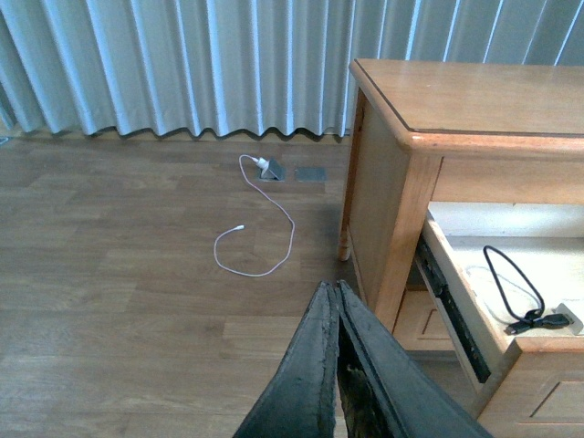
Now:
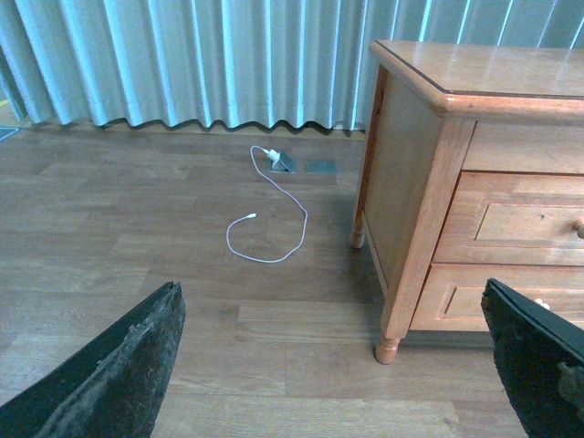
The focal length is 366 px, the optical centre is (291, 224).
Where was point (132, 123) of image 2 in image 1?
[122, 132]
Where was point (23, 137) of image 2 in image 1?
[13, 147]
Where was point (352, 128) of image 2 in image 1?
[343, 133]
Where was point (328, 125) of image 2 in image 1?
[319, 132]
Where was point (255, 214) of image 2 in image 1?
[242, 226]
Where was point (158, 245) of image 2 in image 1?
[146, 259]
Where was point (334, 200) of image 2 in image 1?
[322, 209]
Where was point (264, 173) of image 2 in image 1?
[252, 182]
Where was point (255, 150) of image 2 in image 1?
[244, 158]
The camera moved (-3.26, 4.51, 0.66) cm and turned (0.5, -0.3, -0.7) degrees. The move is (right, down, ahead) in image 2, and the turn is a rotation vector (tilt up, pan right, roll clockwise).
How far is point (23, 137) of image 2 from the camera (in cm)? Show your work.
Same point in image 1: (13, 147)
Lens distortion: small
With the camera's turn undone = (13, 147) rotated by (-0.5, 0.3, 0.7) degrees = (17, 147)
Disparity in y = 147 - 137 = 10 px
Pixels from centre = 147 - 224 = -77 px
Depth = (focal length * move down - pixels from centre * move ahead) / disparity = (366 * 4.51 - (-77) * 0.66) / 10 = (1650.66 - (-50.82)) / 10 = 1701.48 / 10 = 170.1 cm
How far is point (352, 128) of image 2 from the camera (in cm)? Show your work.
Same point in image 1: (343, 133)
Lens distortion: small
With the camera's turn undone = (343, 133) rotated by (-0.5, 0.3, 0.7) degrees = (346, 137)
Disparity in y = 137 - 128 = 9 px, too small to triangulate
Depth ≈ 174.6 cm
